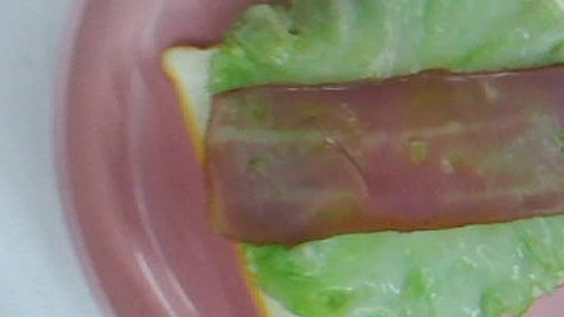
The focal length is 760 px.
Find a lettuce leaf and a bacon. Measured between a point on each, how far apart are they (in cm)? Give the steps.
Lettuce leaf: pixel (424, 5), depth ~ 21.5 cm
Bacon: pixel (428, 149), depth ~ 21.2 cm
Offset in the image plane ~ 4.1 cm
Depth offset = 21.5 - 21.2 = 0.3 cm
Total distance = sqrt(offset in the image plane**2 + depth offset**2) = sqrt(4.1**2 + 0.3**2) = 4.1 cm
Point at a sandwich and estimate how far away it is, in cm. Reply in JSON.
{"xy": [424, 226], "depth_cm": 21.8}
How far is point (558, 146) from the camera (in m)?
0.216
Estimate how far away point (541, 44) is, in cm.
21.5
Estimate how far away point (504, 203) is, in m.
0.219
